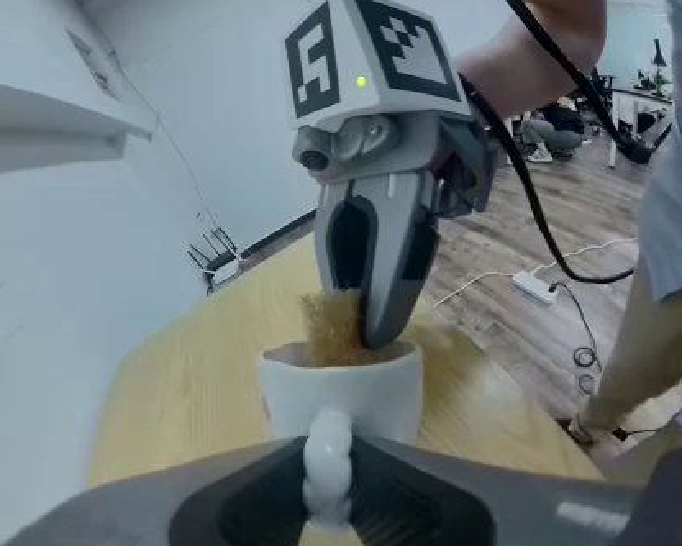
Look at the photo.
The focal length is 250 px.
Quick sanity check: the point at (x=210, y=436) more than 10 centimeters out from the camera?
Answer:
yep
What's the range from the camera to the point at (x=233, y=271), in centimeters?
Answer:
137.9 centimeters
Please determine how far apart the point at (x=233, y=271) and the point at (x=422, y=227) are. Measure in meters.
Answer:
1.421 meters
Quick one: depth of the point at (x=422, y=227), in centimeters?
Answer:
12.4 centimeters
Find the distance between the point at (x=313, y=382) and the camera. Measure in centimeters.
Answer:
11.1 centimeters
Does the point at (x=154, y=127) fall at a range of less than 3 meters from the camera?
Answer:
yep
